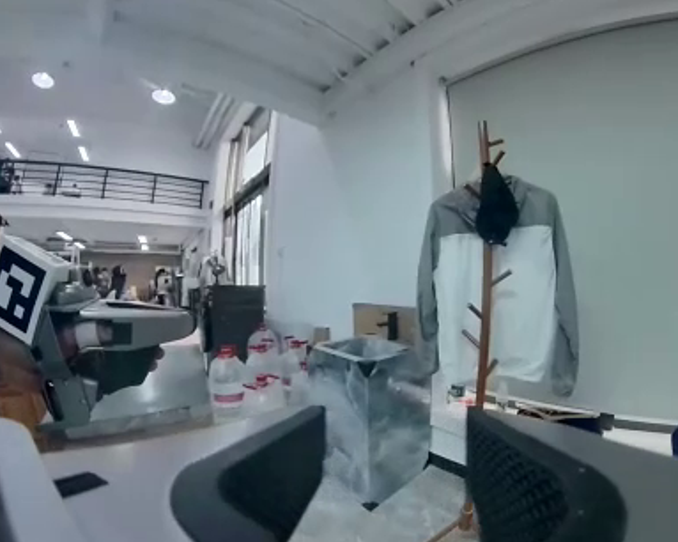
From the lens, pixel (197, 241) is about 658.6 cm away.
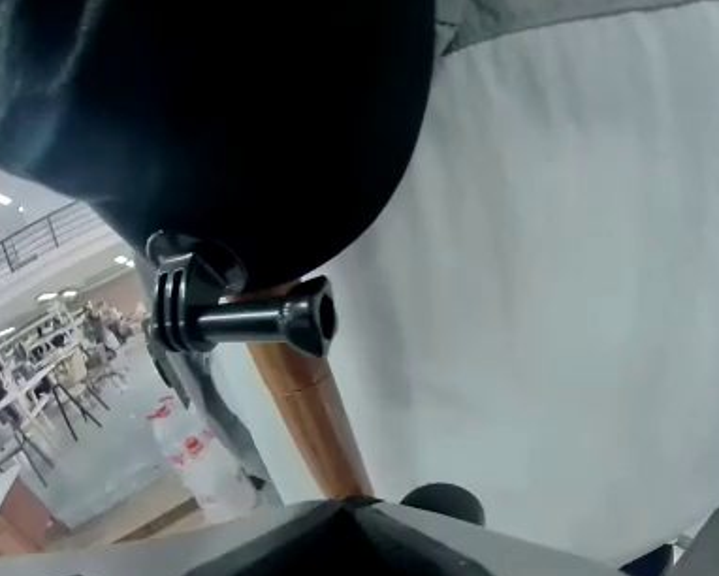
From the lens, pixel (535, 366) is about 9.1 cm away.
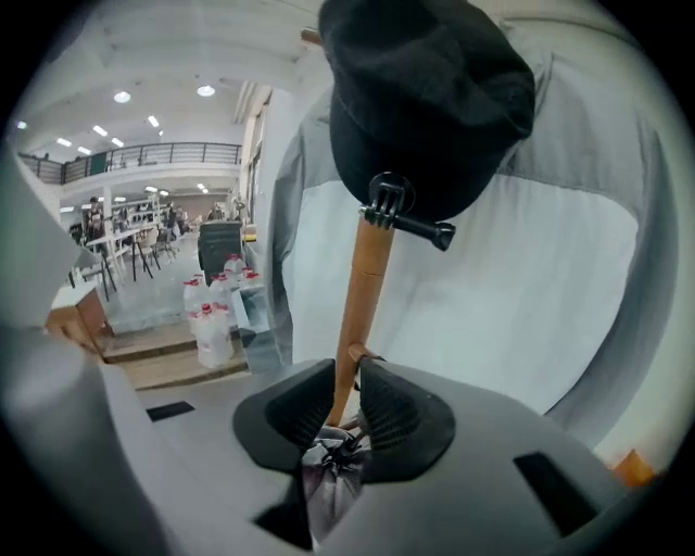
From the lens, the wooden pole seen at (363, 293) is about 14.1 cm away.
